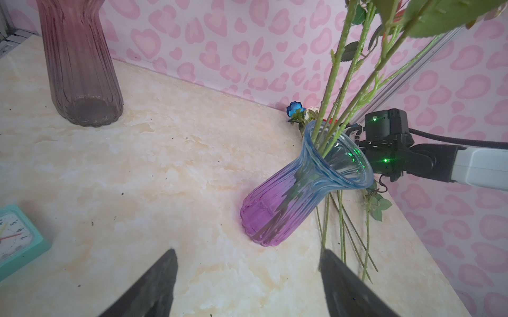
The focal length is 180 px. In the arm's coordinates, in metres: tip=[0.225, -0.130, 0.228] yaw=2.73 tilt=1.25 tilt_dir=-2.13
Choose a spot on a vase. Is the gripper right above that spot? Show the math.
Vase: at (288, 203)
Going straight down, the gripper lands at: (176, 308)
Gap right in the picture ~ 0.114 m
Gap up in the picture ~ 0.109 m
Picture right, in the arm's axes = (cos(yaw), sin(yaw)) = (cos(2.73), sin(2.73)) = (-0.916, 0.400)
Picture up, in the arm's axes = (-sin(yaw), cos(yaw)) = (-0.400, -0.916)
Move = gap right * picture right + gap up * picture up = 0.114 * (-0.916, 0.400) + 0.109 * (-0.400, -0.916) = (-0.148, -0.054) m
Goal = tip + move = (0.225, -0.130) + (-0.148, -0.054) = (0.077, -0.184) m
Distance to move = sqrt((-0.148)**2 + (-0.054)**2) = 0.158 m
Lined up (within 0.02 m)? 0.158 >= 0.02, so no
